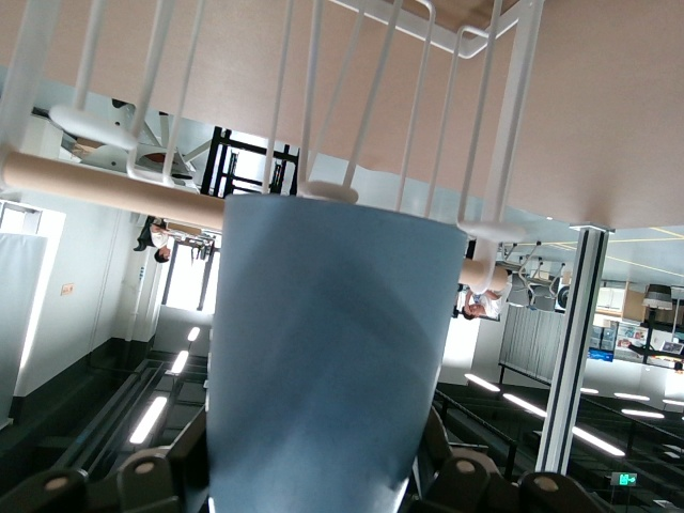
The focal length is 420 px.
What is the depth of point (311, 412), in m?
0.111
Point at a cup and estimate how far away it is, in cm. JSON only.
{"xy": [320, 362], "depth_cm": 10.9}
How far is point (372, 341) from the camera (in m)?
0.110
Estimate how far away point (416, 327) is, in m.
0.115
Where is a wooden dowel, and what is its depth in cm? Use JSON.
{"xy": [106, 190], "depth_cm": 16.3}
